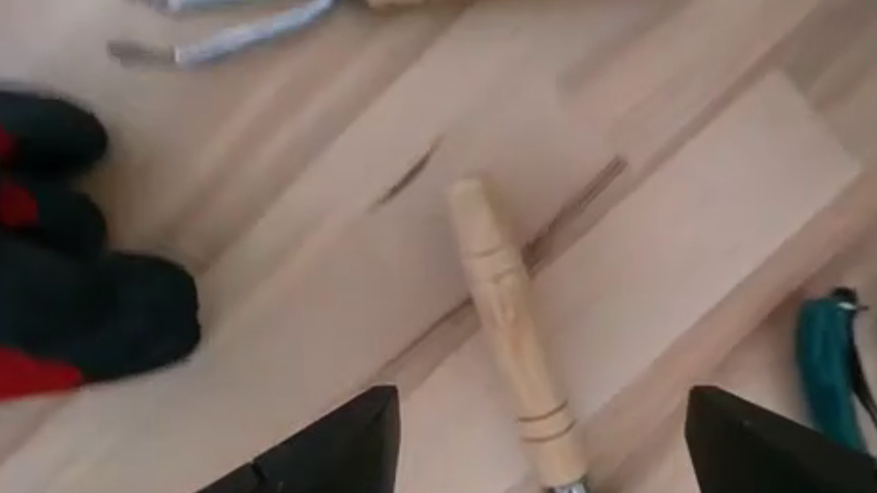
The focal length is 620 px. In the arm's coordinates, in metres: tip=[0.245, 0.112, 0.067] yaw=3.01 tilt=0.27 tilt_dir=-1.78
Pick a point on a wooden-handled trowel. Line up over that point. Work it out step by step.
Wooden-handled trowel: at (539, 396)
Going straight down, the gripper lands at: (525, 362)
Offset right in the picture: about 0.004 m
Offset up in the picture: about -0.010 m
Picture right, in the arm's axes = (cos(yaw), sin(yaw)) = (cos(3.01), sin(3.01)) = (-0.991, 0.131)
Picture up, in the arm's axes = (-sin(yaw), cos(yaw)) = (-0.131, -0.991)
Move = offset right * picture right + offset up * picture up = 0.004 * (-0.991, 0.131) + (-0.010) * (-0.131, -0.991) = (-0.003, 0.010) m
Target = tip + move = (0.245, 0.112) + (-0.003, 0.010) = (0.242, 0.122) m
Length of the move = sqrt((-0.003)^2 + 0.010^2) = 0.010 m
Lined up before moving (within 0.02 m)? 0.010 < 0.02, so yes
